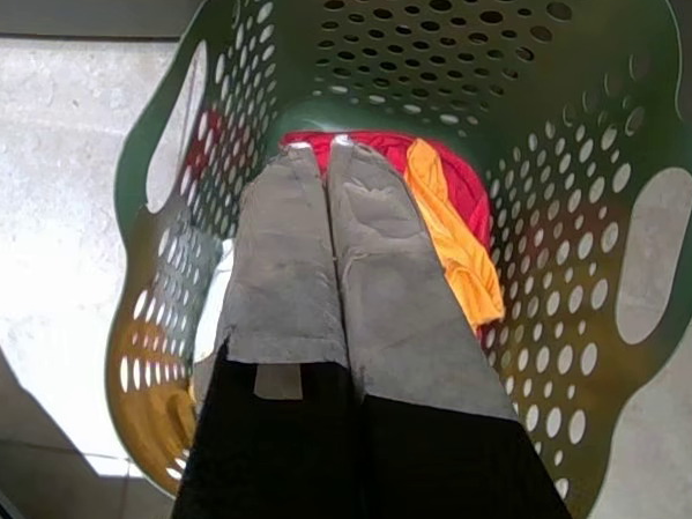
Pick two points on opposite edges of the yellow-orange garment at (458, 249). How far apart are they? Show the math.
True size ≈ 14.9 cm
Edges: (409, 150), (494, 320)
Size in pixels = √((494 − 409)² + (320 − 150)²) = 190 px
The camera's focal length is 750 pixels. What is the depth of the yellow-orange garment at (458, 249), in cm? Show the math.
Depth = focal length × true size / size in pixels = 750 × 14.9 / 190 = 58.8 cm
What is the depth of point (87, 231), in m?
0.735
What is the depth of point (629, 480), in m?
0.683
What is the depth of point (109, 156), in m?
0.754
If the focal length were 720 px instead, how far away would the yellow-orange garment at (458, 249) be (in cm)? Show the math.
Depth = focal length × true size / size in pixels = 720 × 14.9 / 190 = 56.5 cm
